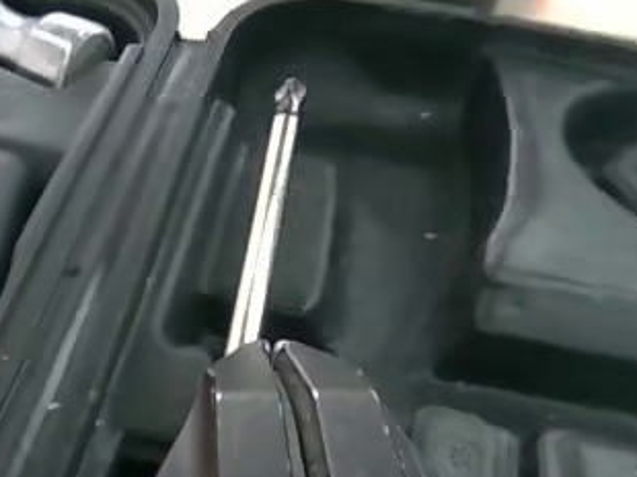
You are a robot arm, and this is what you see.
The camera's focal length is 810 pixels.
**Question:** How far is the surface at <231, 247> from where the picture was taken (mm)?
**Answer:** Looks like 150 millimeters.

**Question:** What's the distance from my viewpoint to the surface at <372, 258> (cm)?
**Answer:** 16 centimeters from the camera.

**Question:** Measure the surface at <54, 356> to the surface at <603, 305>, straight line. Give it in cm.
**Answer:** Around 9 centimeters, point to point.

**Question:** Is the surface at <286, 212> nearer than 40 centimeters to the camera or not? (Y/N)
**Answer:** Y

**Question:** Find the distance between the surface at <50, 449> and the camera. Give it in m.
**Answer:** Around 0.10 meters.

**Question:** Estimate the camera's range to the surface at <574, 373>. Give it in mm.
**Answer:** Its depth is about 143 millimeters.

